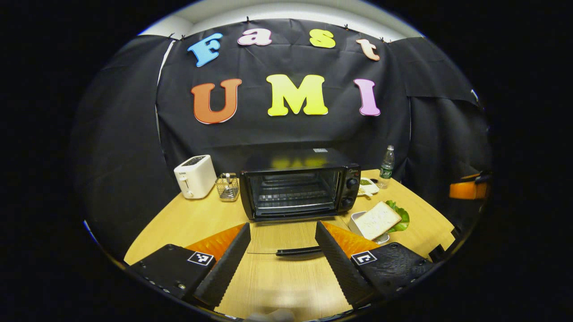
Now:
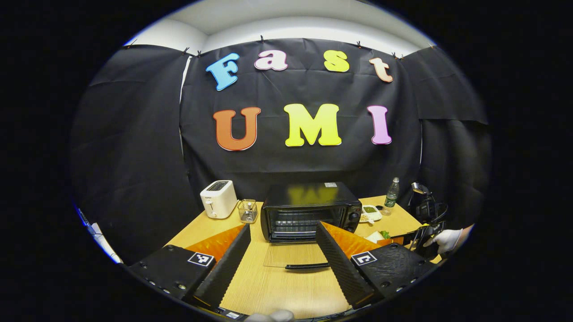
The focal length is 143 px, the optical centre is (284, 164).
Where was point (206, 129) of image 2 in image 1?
[183, 104]
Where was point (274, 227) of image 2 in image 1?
[257, 202]
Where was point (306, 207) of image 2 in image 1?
[294, 171]
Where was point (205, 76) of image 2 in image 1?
[186, 56]
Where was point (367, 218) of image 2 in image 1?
[363, 191]
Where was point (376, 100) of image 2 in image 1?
[363, 75]
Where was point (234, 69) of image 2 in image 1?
[216, 46]
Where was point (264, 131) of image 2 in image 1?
[245, 102]
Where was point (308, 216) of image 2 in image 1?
[297, 189]
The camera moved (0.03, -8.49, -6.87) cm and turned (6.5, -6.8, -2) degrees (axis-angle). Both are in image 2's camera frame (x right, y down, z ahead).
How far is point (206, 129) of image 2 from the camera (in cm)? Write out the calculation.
In image 1: (183, 104)
Lens distortion: too large to triangulate
Depth ≈ 78.2 cm
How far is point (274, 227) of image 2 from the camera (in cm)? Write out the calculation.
In image 1: (257, 202)
Lens distortion: too large to triangulate
Depth ≈ 47.2 cm
